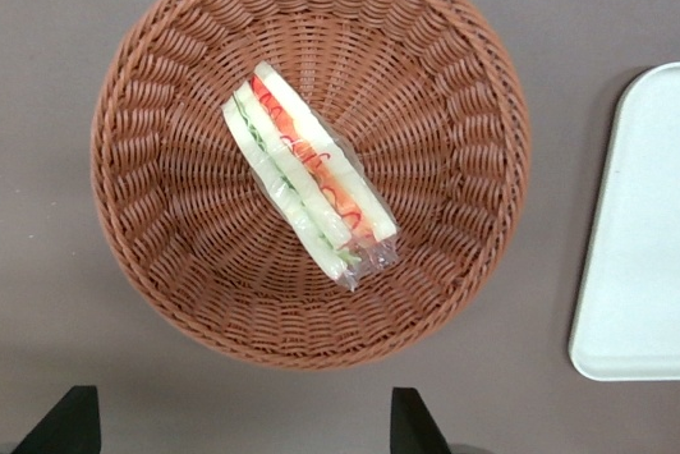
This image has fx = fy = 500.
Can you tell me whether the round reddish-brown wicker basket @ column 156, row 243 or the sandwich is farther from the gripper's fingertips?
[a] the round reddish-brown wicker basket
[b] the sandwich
a
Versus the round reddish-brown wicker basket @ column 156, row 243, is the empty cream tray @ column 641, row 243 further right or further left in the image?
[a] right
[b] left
a
